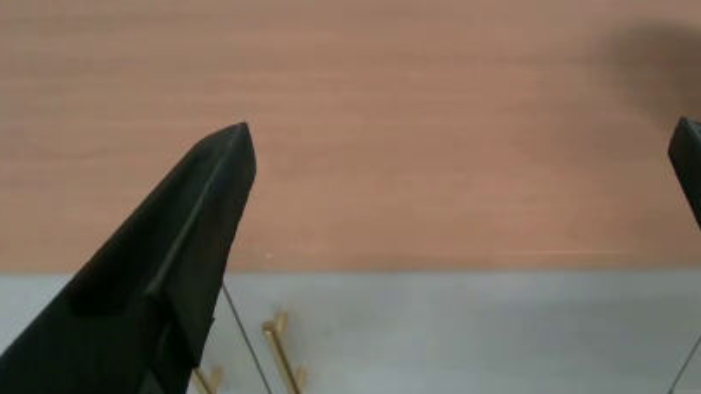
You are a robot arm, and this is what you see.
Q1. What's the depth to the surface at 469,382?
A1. approximately 53.9 centimetres

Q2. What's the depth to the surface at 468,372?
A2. approximately 52.3 centimetres

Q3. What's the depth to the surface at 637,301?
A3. approximately 41.9 centimetres

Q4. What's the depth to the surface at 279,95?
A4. approximately 53.7 centimetres

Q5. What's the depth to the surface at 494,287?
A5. approximately 40.9 centimetres

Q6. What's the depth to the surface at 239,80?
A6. approximately 56.4 centimetres

